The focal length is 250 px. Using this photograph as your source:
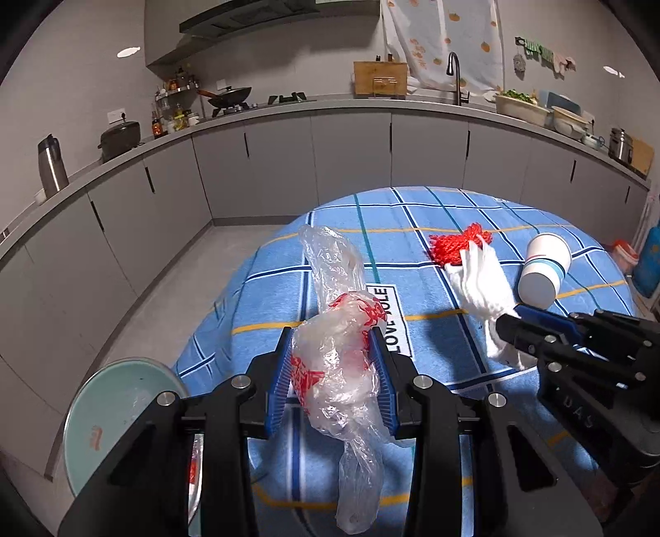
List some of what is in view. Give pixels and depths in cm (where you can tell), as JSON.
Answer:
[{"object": "blue checked tablecloth", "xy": [355, 215], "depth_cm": 39.3}, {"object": "pale green round bin", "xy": [120, 417]}]

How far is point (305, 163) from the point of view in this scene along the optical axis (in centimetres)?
137.2

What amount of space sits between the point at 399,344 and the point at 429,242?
177 millimetres

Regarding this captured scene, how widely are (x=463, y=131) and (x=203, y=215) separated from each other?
5.666ft

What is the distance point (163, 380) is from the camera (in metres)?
0.217

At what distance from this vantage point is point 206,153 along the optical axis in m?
1.396

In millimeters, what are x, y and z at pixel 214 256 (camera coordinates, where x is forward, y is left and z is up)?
(1464, 720, 95)

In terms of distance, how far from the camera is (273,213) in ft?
5.337

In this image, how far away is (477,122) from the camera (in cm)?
102.4

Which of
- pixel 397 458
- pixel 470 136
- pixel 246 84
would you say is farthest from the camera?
pixel 246 84

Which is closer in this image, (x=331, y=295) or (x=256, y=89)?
(x=331, y=295)

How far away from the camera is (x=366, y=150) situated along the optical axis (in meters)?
1.266

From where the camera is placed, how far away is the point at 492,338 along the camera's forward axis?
0.144m

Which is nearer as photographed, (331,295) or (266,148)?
(331,295)

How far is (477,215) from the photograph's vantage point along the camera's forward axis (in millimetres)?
396

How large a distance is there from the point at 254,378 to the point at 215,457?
0.118ft

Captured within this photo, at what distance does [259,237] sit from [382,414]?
1608mm

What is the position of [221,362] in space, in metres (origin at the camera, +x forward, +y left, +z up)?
(0.326, 0.157, -0.130)
